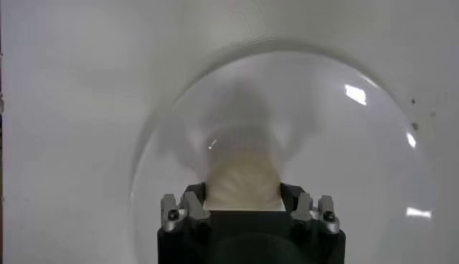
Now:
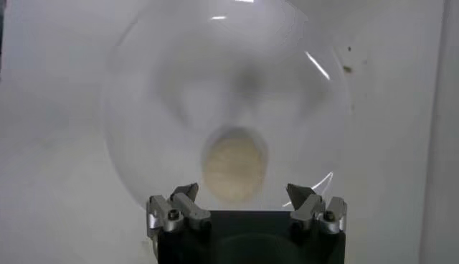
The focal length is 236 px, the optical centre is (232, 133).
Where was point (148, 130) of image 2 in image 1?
hidden
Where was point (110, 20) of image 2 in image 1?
[134, 113]
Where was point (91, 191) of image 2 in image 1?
out of view
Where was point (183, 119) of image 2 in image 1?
hidden
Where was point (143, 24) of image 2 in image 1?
[171, 115]
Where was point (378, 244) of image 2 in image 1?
out of view
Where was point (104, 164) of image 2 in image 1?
out of view
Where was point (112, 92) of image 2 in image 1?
[140, 196]
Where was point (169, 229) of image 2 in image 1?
on the gripper
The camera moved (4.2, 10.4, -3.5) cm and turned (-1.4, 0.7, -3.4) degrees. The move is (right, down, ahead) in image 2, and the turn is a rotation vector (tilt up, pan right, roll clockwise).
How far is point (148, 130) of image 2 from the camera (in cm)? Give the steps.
In image 1: hidden, so can't triangulate
Depth ~ 29.1 cm
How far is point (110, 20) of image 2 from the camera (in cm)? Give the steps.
In image 1: (134, 113)
Lens distortion: small
Corrected for the turn = (134, 113) rotated by (1.4, -0.7, 3.4) degrees = (132, 101)
Disparity in y = 101 - 20 = 81 px
Pixels from centre = 101 - 133 = -32 px
Depth = (focal length * move down - pixels from centre * move ahead) / disparity = (236 * 10.4 - (-32) * (-3.5)) / 81 = (2454.4 - 112) / 81 = 2342.4 / 81 = 28.9 cm
